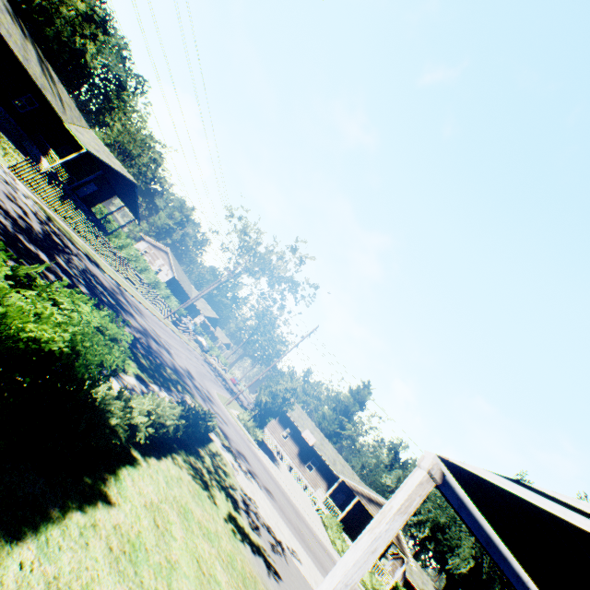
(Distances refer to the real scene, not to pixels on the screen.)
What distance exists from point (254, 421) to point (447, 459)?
92.0 feet

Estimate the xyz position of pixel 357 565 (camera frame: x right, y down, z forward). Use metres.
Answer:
(0.87, 3.78, 4.12)

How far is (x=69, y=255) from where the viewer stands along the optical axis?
14.3 meters

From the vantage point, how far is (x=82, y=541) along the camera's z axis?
3830mm

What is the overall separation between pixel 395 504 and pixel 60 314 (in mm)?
5285

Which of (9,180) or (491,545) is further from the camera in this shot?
(9,180)

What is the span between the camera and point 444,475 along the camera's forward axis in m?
4.64

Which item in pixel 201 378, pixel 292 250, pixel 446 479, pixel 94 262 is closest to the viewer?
pixel 446 479

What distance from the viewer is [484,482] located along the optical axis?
4.01 meters

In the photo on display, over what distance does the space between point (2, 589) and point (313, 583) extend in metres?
13.4

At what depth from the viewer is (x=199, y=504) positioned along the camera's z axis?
7719 millimetres

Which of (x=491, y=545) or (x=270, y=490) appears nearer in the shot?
(x=491, y=545)

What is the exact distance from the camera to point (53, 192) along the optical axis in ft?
58.2

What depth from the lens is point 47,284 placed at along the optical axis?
350 cm

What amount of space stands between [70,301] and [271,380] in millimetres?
26516

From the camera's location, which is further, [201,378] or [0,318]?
[201,378]

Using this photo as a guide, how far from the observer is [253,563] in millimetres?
8156

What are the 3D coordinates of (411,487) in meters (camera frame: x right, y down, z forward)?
(1.79, 2.96, 4.54)

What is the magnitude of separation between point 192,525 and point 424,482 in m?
5.30

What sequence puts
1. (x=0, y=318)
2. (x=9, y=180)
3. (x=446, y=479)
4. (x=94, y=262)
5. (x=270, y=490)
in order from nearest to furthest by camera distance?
(x=0, y=318), (x=446, y=479), (x=9, y=180), (x=270, y=490), (x=94, y=262)

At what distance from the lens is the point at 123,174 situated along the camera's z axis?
1205 inches

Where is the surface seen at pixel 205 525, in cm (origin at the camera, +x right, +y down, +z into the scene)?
(-219, 561, 720)

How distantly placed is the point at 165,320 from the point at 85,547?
31516mm
